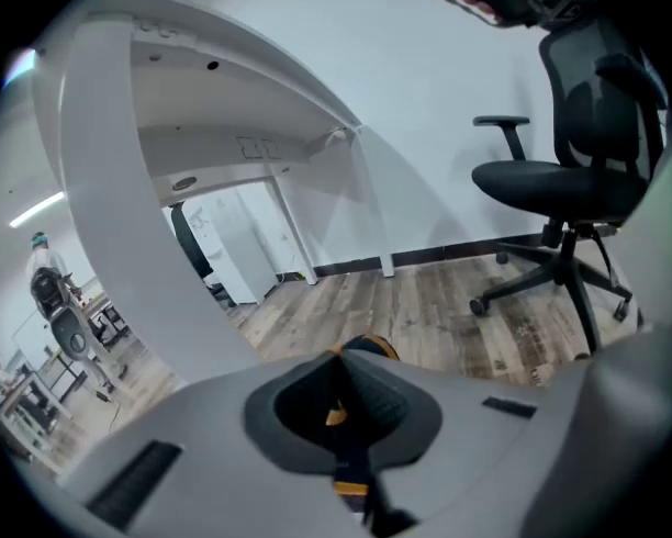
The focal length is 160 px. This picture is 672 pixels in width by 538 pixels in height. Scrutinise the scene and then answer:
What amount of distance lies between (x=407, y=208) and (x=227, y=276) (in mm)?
1205

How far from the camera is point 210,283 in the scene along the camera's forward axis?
1647mm

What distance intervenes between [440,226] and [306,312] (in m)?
0.809

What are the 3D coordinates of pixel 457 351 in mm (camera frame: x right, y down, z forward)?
(360, 247, 396)

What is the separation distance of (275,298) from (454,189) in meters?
1.217

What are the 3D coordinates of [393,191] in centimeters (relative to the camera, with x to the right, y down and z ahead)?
(27.4, -37.0, 72.4)

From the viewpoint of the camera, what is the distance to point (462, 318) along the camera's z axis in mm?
481

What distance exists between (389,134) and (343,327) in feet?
2.846

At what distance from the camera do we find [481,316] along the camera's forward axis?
17.75 inches

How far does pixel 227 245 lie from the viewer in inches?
36.62

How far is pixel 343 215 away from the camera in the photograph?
869mm

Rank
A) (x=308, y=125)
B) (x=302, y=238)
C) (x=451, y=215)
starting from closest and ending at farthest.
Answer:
(x=308, y=125) < (x=451, y=215) < (x=302, y=238)

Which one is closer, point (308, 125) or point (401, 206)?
point (308, 125)

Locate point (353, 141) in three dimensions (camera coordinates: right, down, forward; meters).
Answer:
(0.068, -0.523, 0.576)

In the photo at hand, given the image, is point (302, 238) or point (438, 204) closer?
point (438, 204)

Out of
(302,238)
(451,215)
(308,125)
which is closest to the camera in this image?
(308,125)

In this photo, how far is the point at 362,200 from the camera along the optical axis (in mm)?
791

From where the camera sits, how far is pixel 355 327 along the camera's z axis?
0.641m

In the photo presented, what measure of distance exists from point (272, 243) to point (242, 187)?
44.4 centimetres

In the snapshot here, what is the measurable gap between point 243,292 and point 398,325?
1.032 meters

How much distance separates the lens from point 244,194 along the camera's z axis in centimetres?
99.6

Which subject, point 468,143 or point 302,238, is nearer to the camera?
point 468,143

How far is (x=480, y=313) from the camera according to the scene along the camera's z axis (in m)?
0.451
